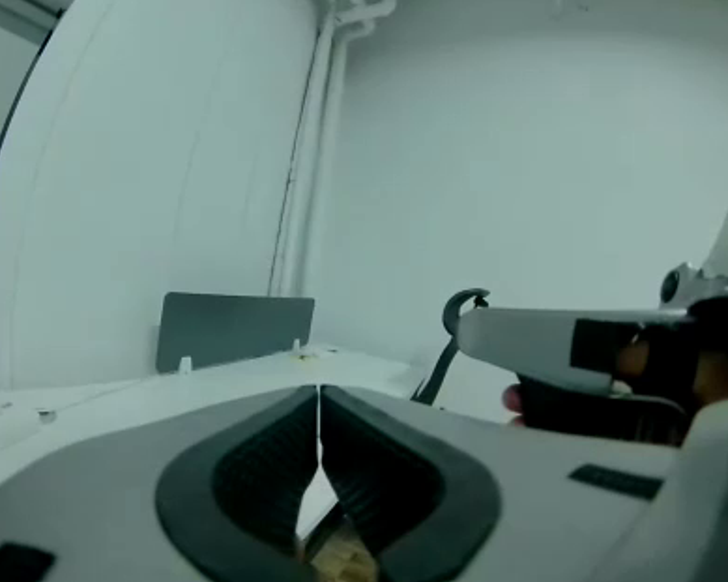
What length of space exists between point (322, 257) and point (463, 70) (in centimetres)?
136.6

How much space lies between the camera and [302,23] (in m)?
1.11

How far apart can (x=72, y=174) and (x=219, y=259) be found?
0.58 m

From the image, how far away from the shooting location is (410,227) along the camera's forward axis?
54.97 inches

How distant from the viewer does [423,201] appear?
1.38m

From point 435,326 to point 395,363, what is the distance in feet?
0.84

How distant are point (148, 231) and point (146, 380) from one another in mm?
436

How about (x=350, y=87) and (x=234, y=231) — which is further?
(x=350, y=87)

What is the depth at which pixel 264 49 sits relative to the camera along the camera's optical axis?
927 millimetres

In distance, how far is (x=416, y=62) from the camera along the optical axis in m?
1.40

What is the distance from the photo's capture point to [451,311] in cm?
87.5

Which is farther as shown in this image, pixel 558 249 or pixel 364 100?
pixel 364 100

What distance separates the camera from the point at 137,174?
598 mm

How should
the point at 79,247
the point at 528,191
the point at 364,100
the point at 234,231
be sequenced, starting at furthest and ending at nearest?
the point at 364,100, the point at 528,191, the point at 234,231, the point at 79,247

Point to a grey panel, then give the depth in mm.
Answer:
(236, 332), 925 mm

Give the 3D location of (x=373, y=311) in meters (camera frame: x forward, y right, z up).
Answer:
(1.441, 0.048, -0.105)

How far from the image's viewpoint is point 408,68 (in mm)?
1407

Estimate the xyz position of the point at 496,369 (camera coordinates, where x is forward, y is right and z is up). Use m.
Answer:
(1.298, 0.622, -0.374)
